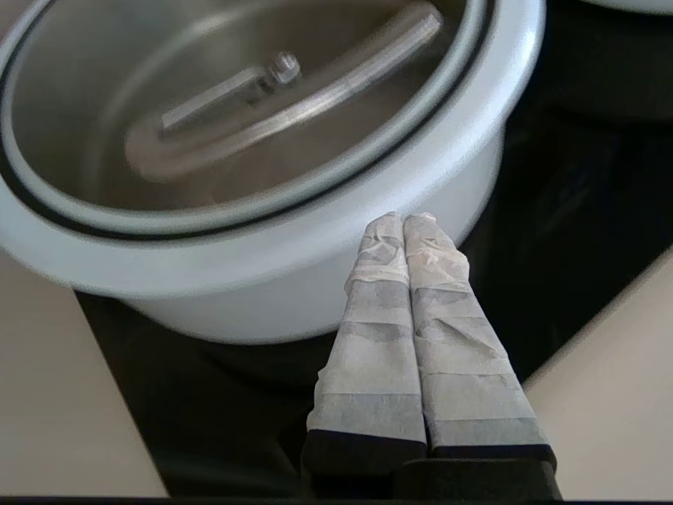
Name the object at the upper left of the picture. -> A white pot with a glass lid
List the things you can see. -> White pot, clear lid, metal handle, taped gripper fingers, black surface, pale surfaces, part of another pale object
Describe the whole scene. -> A white pot with a clear lid and a shiny metal handle sits on a glossy black surface, with pale surfaces on either side. Two gripper fingers wrapped in whitish tape reach in from the bottom, close to the pot's rim. Part of another pale object shows at the top right corner.
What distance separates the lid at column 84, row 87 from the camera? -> About 34.1cm
